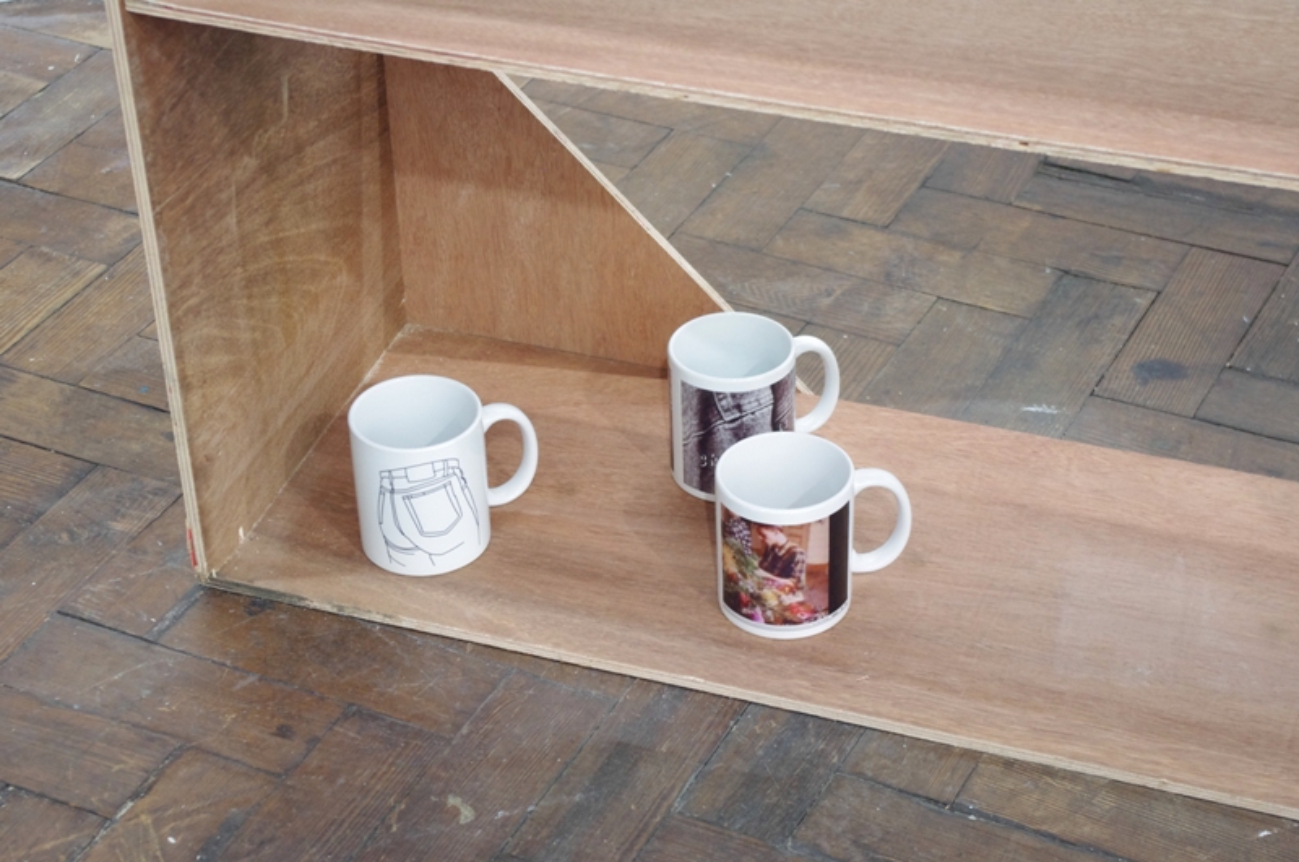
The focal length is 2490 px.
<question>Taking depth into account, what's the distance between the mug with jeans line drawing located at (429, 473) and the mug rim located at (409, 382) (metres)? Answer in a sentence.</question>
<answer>The real-world distance between the mug with jeans line drawing located at (429, 473) and the mug rim located at (409, 382) is approximately 0.09 m.</answer>
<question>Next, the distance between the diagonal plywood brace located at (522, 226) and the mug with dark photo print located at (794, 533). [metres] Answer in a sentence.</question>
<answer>Taking depth into account, the diagonal plywood brace located at (522, 226) and the mug with dark photo print located at (794, 533) are 0.36 m apart.</answer>
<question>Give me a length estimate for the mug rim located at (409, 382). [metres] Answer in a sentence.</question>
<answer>Tip to tip, the mug rim located at (409, 382) measures about 0.08 m.</answer>
